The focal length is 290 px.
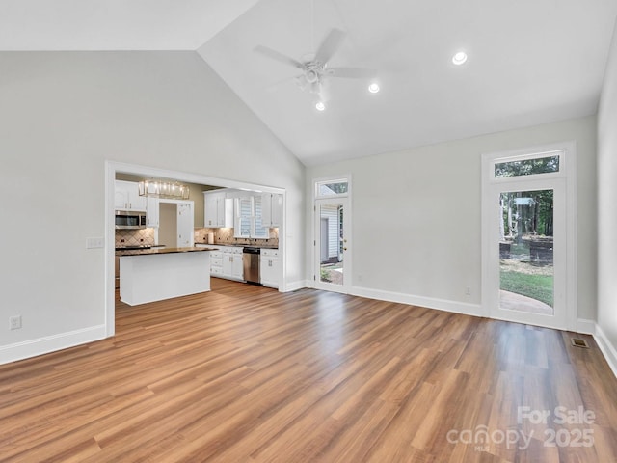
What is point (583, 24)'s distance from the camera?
9.20 feet

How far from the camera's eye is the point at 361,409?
7.07ft

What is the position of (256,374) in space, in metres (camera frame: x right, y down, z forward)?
(-0.48, 1.33, 2.66)

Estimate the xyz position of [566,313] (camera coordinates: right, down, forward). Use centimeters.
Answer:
(342, 109, 380)

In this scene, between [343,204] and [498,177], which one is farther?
[343,204]

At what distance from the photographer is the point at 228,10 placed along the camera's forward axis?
10.7 feet

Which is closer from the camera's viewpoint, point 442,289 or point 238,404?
point 238,404

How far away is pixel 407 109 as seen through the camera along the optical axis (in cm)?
435

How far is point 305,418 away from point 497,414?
141 centimetres

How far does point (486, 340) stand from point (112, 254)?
4.77m

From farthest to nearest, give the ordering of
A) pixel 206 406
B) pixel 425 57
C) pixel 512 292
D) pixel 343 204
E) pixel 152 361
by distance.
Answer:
pixel 343 204 > pixel 512 292 > pixel 425 57 > pixel 152 361 > pixel 206 406

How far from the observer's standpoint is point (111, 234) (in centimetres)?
362

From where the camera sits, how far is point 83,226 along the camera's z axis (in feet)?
11.1

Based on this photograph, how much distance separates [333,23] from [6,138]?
147 inches

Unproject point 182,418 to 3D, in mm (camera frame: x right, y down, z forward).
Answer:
(-899, 1333, 2045)

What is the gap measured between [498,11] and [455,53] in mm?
536

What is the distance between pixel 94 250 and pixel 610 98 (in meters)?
5.85

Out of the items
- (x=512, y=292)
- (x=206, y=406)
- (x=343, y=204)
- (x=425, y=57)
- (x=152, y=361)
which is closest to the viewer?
(x=206, y=406)

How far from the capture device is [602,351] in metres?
3.12

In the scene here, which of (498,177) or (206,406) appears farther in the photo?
(498,177)

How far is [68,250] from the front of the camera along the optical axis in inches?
130

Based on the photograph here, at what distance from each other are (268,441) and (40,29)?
12.1 feet

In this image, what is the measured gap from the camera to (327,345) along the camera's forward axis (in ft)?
10.9
